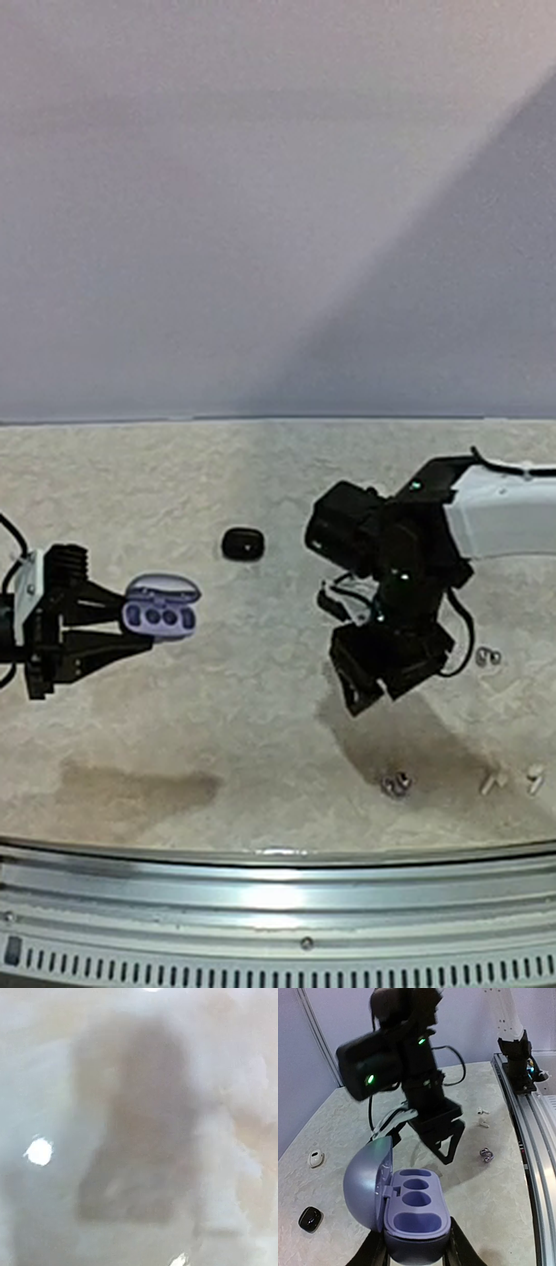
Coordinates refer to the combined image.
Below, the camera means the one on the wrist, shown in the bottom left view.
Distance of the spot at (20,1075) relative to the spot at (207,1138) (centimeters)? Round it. 7cm
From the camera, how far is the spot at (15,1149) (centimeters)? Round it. 12cm
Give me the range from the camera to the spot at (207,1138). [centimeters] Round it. 11cm
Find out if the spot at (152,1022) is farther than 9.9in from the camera No
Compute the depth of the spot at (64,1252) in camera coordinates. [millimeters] 129mm
